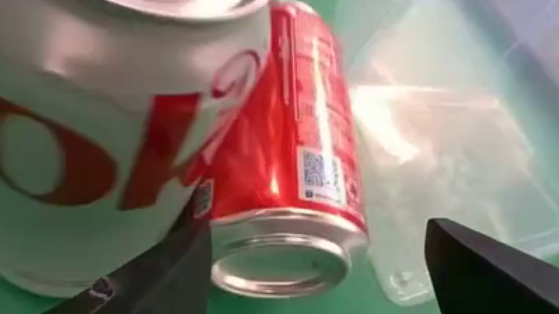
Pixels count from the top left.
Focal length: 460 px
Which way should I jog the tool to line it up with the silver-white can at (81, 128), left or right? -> Should be left.
